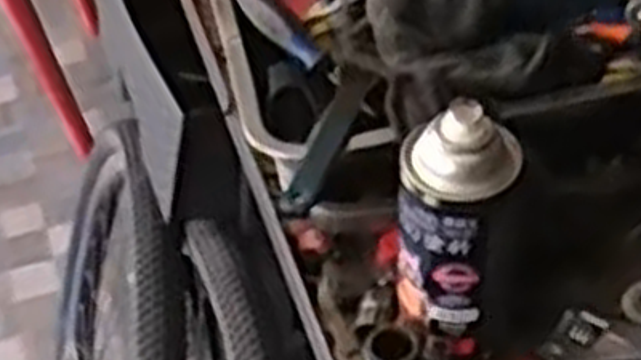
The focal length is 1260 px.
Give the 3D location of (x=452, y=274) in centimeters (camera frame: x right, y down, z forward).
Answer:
(7.1, 5.1, 68.0)

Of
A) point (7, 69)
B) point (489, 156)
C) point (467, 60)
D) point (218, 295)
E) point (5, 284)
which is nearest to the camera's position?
point (489, 156)

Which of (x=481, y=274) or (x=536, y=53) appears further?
(x=536, y=53)

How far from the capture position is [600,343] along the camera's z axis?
2.459 feet

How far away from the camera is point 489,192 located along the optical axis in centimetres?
64.4

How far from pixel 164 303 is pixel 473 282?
65.3 centimetres

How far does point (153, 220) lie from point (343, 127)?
0.516m

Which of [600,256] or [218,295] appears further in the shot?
[218,295]

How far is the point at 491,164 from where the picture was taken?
64.5 cm

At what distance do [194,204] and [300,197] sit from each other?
48.0 cm

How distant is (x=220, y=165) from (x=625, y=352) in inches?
19.59

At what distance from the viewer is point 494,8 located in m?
0.795

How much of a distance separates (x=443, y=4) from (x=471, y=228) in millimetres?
198

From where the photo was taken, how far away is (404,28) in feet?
2.578

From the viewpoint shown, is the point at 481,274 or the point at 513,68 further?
the point at 513,68

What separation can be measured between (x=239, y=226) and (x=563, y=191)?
42.9cm

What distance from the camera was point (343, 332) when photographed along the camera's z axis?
2.537 feet

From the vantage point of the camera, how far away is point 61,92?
7.550 ft

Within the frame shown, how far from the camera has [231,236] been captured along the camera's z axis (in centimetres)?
117.3

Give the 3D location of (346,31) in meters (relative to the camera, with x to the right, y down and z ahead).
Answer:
(0.018, -0.098, 0.833)

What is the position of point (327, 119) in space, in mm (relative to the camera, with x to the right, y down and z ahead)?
(5, -37, 765)

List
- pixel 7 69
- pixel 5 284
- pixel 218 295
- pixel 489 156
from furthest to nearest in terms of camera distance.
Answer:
1. pixel 7 69
2. pixel 5 284
3. pixel 218 295
4. pixel 489 156

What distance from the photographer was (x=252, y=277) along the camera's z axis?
1181mm
